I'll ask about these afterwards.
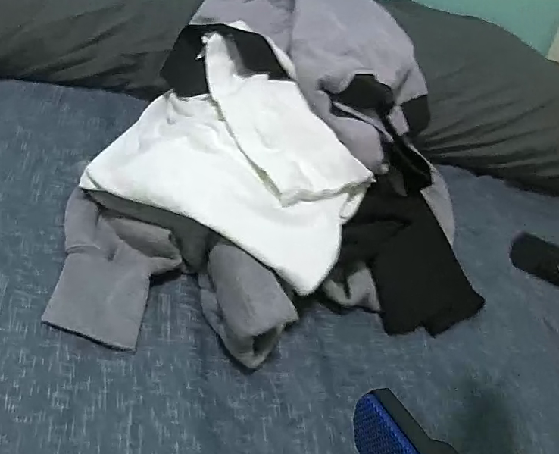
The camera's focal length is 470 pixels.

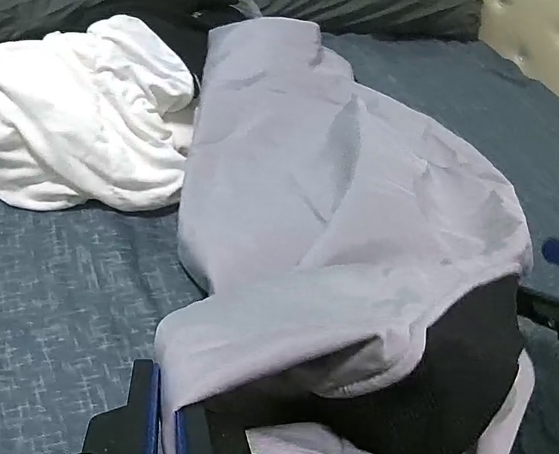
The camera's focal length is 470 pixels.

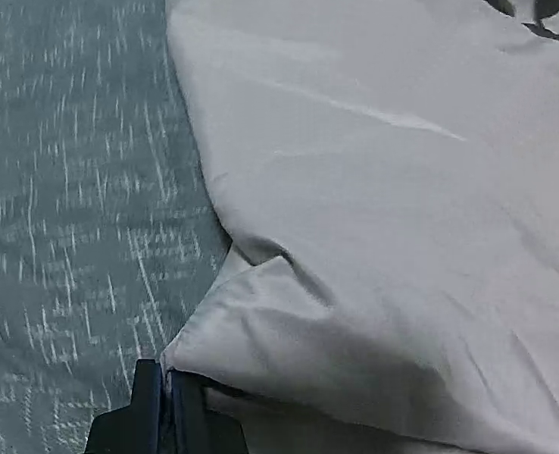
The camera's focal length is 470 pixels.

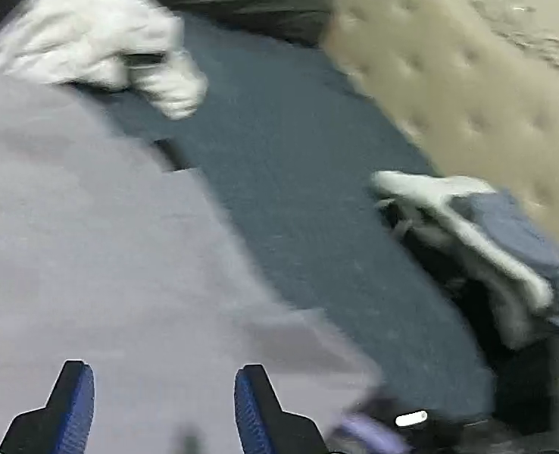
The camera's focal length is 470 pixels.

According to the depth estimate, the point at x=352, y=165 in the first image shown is forty-one centimetres from the camera.
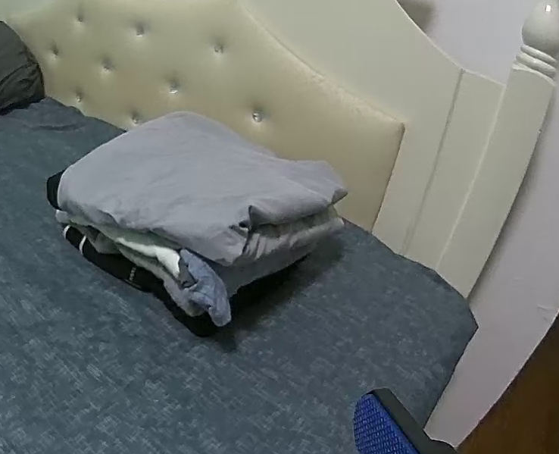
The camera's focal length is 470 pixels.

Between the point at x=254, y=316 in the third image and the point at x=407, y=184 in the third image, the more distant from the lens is the point at x=407, y=184 in the third image.
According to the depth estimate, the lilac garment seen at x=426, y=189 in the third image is seventeen centimetres from the camera.
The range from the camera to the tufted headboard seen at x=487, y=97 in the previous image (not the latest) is eighty-nine centimetres.
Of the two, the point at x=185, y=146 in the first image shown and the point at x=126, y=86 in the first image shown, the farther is the point at x=126, y=86 in the first image shown.
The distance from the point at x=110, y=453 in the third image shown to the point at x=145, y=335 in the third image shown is five centimetres.
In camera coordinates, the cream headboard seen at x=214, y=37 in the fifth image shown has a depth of seventy-five centimetres.
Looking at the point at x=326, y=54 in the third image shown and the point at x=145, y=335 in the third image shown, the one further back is the point at x=326, y=54 in the third image shown.
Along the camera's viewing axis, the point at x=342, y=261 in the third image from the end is fifteen centimetres out.
